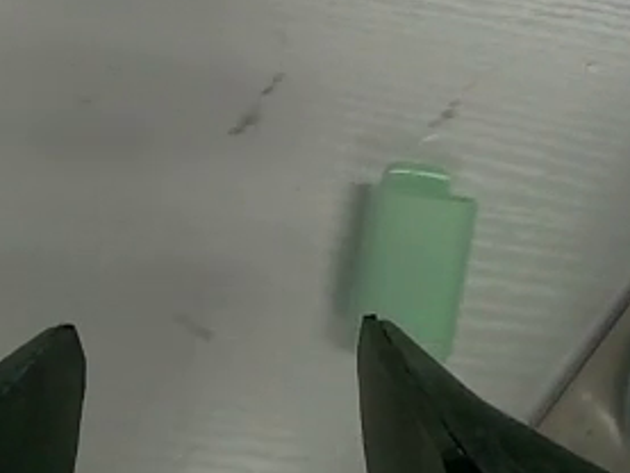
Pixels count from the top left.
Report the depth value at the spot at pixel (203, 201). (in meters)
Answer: 0.210 m
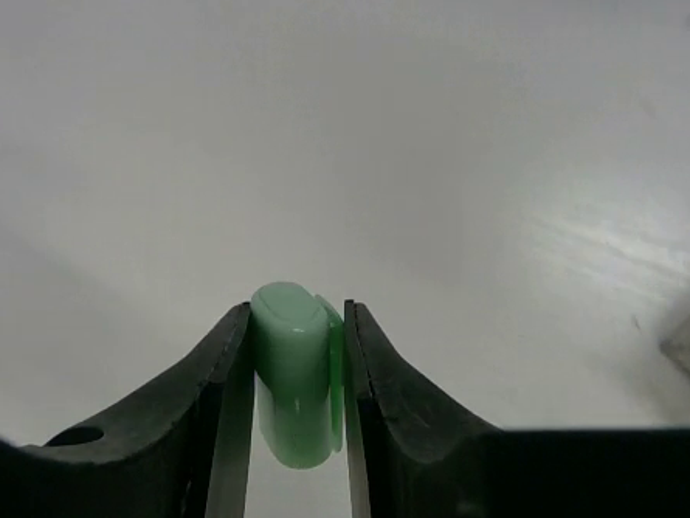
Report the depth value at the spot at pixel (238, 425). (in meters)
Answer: 0.112 m
